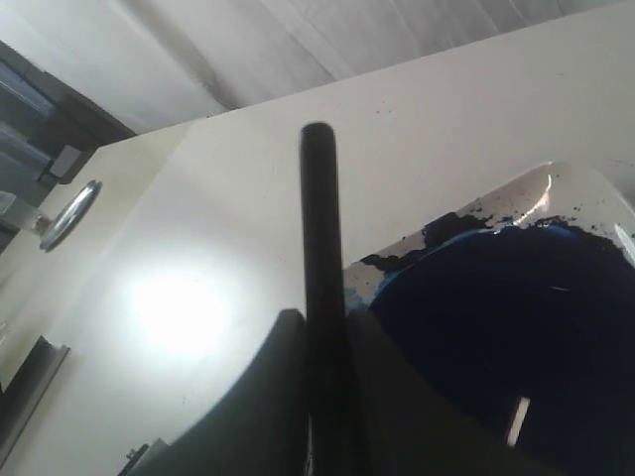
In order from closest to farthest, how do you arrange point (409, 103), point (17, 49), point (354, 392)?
point (354, 392)
point (409, 103)
point (17, 49)

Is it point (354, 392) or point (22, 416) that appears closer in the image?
point (354, 392)

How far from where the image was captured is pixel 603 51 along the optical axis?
0.380 m

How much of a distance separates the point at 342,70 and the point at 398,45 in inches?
5.99

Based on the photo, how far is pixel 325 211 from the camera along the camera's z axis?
0.370 ft

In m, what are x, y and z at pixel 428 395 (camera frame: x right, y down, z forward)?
(0.018, 0.029, 0.079)

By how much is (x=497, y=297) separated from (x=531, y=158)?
0.390 ft

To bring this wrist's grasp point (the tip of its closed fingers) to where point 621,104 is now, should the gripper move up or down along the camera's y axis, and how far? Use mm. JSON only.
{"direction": "up", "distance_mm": 111}

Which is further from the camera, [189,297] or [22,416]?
[22,416]

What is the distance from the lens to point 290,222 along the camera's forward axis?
1.860ft

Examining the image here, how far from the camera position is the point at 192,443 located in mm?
68

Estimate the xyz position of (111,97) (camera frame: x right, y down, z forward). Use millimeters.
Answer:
(-791, -464, 1904)

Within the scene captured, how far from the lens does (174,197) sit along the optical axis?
94.0 cm

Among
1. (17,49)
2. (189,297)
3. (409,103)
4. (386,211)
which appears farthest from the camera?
(17,49)

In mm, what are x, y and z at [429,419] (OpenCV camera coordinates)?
(16, 29, 71)

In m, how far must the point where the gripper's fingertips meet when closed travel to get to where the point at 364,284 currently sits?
0.274

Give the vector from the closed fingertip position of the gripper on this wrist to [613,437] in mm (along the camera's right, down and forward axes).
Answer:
(135, 67, 105)

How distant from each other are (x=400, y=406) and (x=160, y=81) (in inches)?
59.36

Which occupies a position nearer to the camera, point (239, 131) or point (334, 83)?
point (334, 83)

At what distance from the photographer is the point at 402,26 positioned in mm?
702

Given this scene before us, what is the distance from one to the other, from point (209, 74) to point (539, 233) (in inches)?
41.22

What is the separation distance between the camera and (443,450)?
0.063 metres

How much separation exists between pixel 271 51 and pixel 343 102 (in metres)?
0.359

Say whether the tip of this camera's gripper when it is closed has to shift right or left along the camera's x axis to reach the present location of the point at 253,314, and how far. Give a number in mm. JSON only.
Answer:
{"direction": "left", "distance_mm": 66}

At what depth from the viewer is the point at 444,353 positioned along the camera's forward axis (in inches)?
12.39

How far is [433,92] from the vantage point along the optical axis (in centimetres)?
51.6

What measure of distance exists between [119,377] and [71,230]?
94.8cm
